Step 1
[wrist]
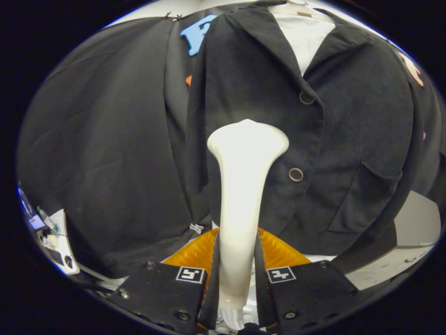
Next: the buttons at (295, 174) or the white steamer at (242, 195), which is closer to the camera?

the white steamer

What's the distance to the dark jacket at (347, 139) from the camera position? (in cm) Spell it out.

fourteen centimetres

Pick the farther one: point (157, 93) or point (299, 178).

point (157, 93)

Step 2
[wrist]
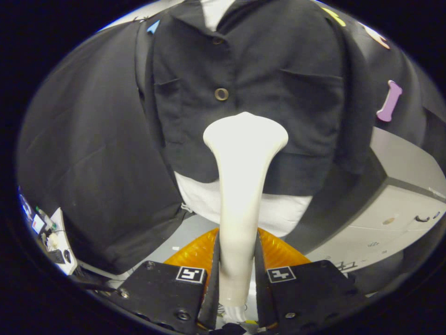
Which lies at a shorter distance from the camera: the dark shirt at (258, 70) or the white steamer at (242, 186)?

the white steamer

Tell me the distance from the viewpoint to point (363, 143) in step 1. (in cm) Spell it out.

thirteen centimetres

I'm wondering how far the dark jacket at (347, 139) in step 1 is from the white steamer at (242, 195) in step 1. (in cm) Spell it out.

sixteen centimetres

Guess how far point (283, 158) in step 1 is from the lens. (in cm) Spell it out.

twenty centimetres

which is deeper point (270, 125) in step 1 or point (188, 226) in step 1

point (188, 226) in step 1

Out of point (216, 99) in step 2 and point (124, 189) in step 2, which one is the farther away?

point (124, 189) in step 2

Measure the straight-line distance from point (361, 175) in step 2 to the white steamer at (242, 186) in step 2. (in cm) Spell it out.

twenty-six centimetres

